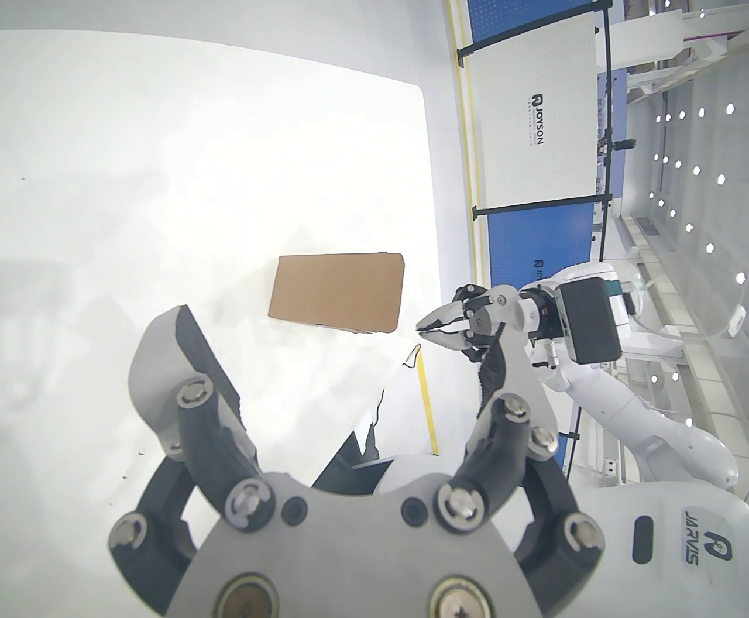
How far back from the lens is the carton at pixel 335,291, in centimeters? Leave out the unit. 29.9
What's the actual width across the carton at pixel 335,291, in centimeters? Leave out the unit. 8.0
